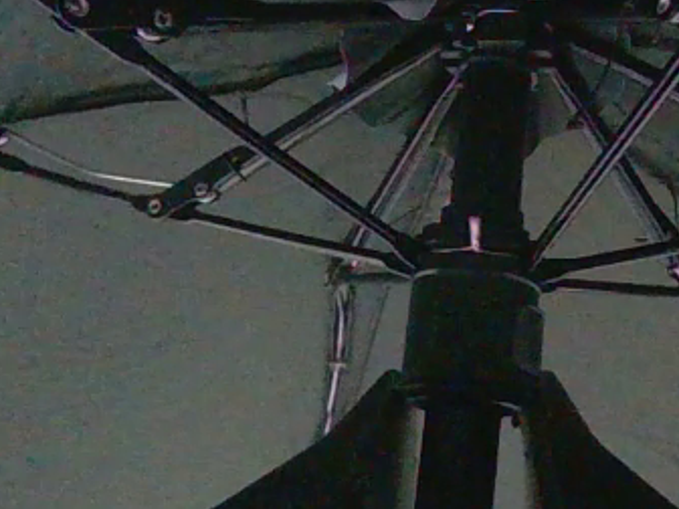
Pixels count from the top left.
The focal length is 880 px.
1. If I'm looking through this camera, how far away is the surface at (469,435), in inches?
5.5 in from the camera.
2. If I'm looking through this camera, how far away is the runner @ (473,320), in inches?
5.9 in from the camera.
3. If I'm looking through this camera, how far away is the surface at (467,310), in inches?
6.0 in from the camera.
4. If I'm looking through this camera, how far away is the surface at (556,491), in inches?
3.4 in from the camera.
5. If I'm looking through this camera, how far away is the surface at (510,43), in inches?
7.3 in from the camera.
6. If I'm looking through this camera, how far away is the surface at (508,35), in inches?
7.3 in from the camera.
